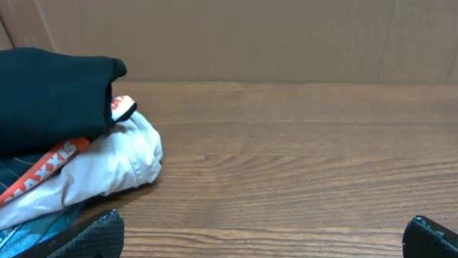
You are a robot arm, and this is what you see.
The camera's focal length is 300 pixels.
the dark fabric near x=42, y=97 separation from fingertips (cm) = 23.7
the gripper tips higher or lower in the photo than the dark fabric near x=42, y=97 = lower
